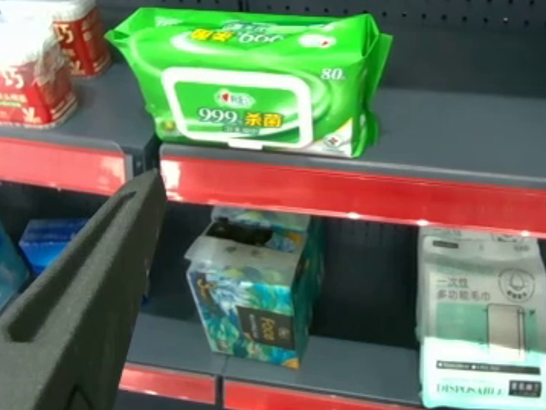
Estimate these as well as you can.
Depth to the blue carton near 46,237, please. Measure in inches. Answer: Around 27.2 in
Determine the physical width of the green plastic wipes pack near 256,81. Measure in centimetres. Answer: Around 10.2 cm
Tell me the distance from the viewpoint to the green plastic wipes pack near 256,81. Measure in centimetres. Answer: Around 36.1 cm
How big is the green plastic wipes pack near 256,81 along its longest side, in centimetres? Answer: Around 17.9 cm
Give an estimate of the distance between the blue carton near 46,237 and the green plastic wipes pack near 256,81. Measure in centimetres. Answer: Around 48.5 cm
